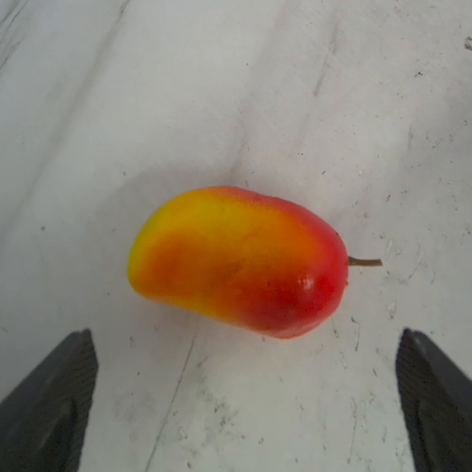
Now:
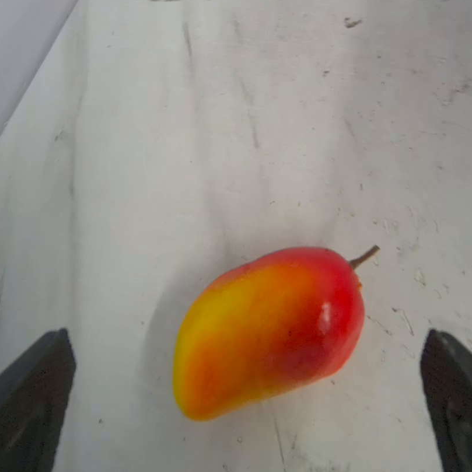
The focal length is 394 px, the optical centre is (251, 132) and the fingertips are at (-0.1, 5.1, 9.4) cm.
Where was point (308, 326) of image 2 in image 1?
[289, 288]
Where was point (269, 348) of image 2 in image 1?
[241, 282]
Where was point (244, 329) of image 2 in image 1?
[228, 250]
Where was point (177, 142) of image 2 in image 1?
[244, 38]
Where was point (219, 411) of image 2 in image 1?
[161, 298]
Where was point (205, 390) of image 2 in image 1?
[161, 274]
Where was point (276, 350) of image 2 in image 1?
[246, 287]
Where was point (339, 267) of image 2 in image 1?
[339, 256]
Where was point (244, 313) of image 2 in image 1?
[237, 236]
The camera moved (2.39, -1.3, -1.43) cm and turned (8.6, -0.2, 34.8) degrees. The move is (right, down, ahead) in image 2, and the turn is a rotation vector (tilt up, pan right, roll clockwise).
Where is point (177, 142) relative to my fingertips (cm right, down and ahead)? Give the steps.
In image 1: (244, 38)
Lens distortion: small, but non-square pixels can throw off triangulation
Estimated depth ≈ 24.0 cm
Right of the camera = (x - centre x) * depth / focal length = (177 - 251) * 24.0 / 394 = -4.5 cm
Down from the camera = (y - centre y) * depth / focal length = (142 - 132) * 24.0 / 394 = 0.6 cm
From the fingertips = (right, down, depth) - fingertips = (-4.5, 0.6, 24.0) - (-0.1, 5.1, 9.4) = (-4.4, -4.5, 14.6) cm
Between the fingers? no
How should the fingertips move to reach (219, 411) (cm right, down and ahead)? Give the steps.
In image 1: (161, 298)
Lens distortion: small, but non-square pixels can throw off triangulation
Estimated depth ≈ 14.7 cm
Right of the camera ≈ -1.2 cm
Down from the camera ≈ 9.7 cm
From the fingertips = (right, down, depth) - fingertips = (-1.2, 9.7, 14.7) - (-0.1, 5.1, 9.4) = (-1.1, 4.6, 5.3) cm
Between the fingers? no
